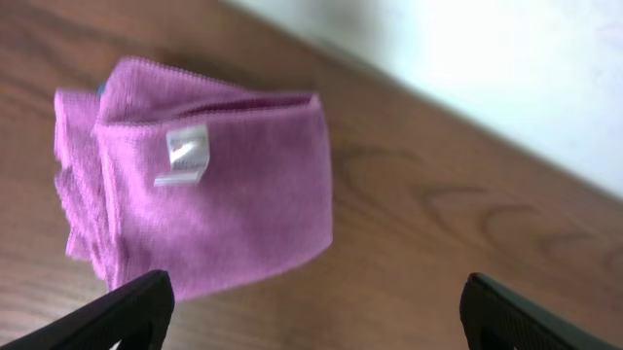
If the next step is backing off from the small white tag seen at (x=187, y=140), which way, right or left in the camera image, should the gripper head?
Right.

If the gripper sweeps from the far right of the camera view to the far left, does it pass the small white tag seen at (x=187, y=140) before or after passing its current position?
After.

